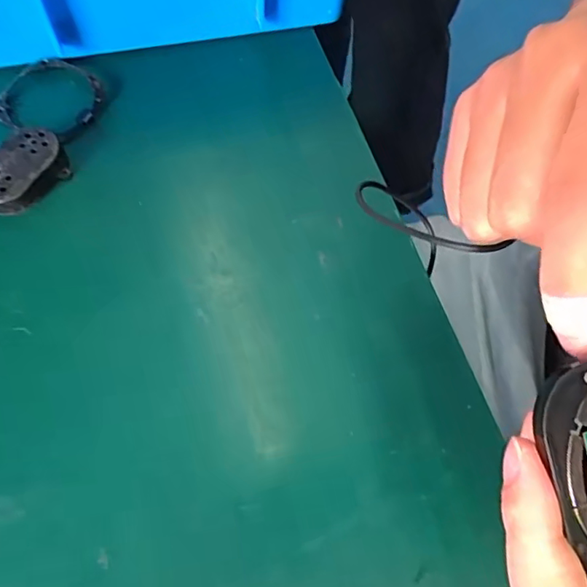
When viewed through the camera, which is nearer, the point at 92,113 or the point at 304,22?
the point at 92,113

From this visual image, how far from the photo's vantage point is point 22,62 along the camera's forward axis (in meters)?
0.355

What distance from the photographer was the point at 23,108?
34.1 cm

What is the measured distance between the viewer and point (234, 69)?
372 mm

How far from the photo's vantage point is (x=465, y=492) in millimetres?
246

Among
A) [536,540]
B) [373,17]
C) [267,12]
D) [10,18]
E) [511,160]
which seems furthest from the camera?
[373,17]

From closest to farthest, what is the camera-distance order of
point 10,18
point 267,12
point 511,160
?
point 511,160 → point 10,18 → point 267,12

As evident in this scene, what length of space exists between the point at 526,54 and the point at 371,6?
487 mm

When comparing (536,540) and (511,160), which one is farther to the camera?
(511,160)

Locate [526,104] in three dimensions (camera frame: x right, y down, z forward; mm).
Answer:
(62, -50, 146)

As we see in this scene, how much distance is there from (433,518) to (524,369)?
0.584ft

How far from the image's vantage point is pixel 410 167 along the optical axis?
912mm

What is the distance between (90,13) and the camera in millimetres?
333

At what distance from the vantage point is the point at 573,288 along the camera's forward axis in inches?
5.21

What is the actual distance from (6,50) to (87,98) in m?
0.060

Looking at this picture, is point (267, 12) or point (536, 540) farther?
point (267, 12)

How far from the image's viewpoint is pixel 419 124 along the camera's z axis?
2.744ft

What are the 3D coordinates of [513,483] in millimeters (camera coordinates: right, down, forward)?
(54, 47, 134)

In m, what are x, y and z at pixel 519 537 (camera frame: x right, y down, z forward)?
(0.054, 0.058, 0.128)

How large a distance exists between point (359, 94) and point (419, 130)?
0.188 metres

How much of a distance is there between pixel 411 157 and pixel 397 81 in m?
0.195

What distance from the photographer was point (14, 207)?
0.996 ft

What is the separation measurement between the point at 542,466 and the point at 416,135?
79.4cm
